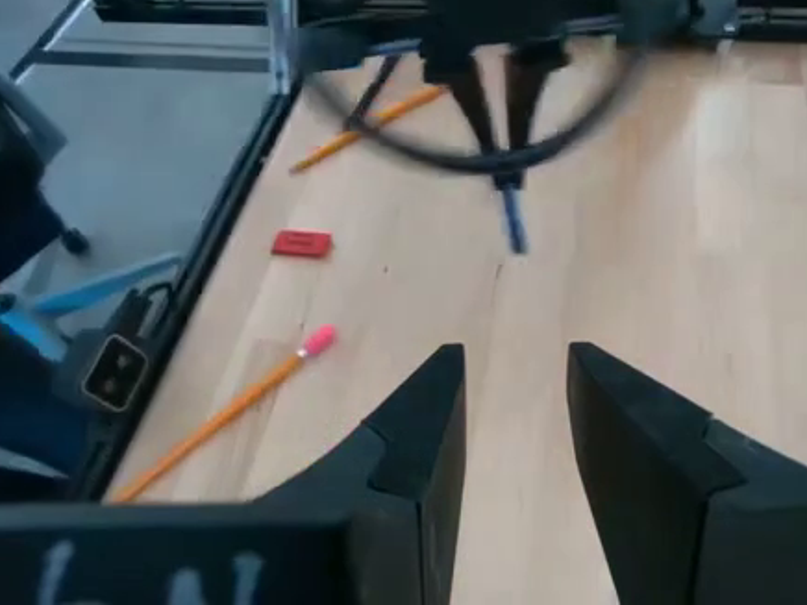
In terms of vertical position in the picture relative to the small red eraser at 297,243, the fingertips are further down.
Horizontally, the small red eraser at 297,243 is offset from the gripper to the left.
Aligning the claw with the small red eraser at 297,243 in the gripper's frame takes 15.1 cm left and 9.7 cm down.
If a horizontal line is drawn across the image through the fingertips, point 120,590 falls below it.
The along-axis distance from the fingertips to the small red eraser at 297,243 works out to 37.3 cm.
